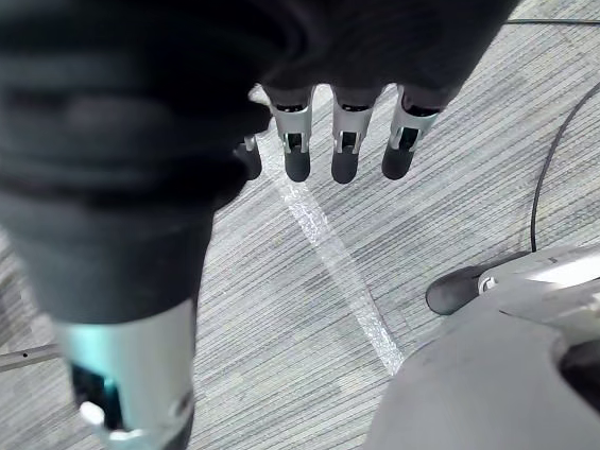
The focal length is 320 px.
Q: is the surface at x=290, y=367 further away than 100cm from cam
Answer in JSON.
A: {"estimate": false}
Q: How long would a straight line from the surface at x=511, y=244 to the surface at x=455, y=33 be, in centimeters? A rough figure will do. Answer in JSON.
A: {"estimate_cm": 54}
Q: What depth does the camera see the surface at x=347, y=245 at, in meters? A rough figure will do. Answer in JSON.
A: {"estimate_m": 0.60}
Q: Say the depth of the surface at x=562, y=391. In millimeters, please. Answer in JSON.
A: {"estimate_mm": 94}
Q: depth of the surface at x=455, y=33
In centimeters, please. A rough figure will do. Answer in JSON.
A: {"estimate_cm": 7}
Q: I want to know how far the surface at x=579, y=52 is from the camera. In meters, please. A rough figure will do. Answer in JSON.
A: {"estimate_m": 0.50}
